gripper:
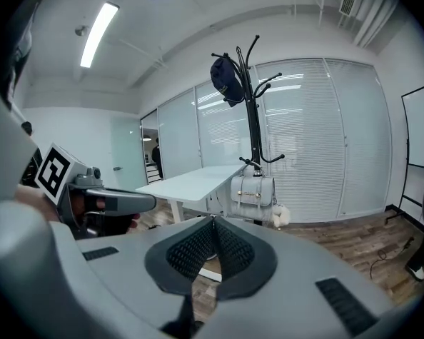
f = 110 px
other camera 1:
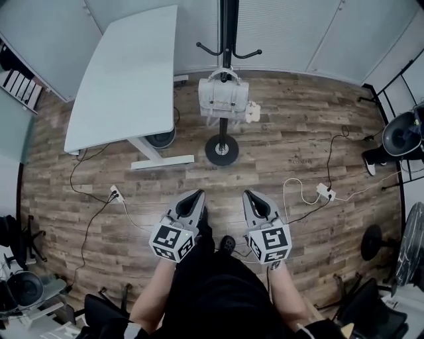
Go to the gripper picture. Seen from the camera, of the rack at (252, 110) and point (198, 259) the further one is the rack at (252, 110).
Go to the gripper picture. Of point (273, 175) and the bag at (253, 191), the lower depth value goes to the bag at (253, 191).
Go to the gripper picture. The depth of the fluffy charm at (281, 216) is 39.0 centimeters.
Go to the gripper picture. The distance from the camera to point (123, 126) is 242.4 centimeters.
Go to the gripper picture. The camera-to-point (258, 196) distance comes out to 41.8 centimeters.
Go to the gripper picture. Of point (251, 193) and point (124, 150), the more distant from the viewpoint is point (124, 150).
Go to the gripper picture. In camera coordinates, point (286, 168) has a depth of 127.9 centimeters.
